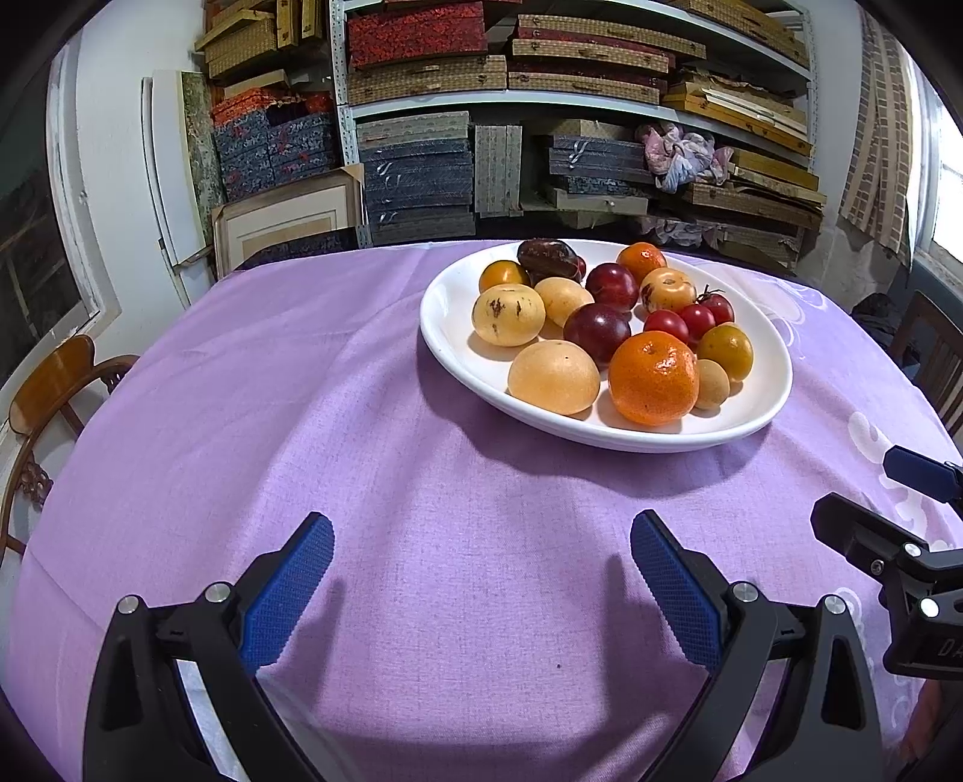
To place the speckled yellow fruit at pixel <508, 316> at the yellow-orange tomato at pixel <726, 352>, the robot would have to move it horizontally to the right in the image.
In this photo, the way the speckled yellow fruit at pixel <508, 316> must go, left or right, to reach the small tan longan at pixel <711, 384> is right.
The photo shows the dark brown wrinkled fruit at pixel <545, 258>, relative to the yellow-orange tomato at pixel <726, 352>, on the left.
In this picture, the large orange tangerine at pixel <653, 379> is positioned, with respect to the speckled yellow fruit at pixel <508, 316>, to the right.
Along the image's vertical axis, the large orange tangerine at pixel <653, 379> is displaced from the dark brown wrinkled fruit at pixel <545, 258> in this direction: down.
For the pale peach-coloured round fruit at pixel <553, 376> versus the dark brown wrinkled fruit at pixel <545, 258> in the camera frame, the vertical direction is down.
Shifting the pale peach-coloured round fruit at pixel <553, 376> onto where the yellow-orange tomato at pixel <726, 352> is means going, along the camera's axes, 113 millimeters right, 18 millimeters up and 13 millimeters forward.
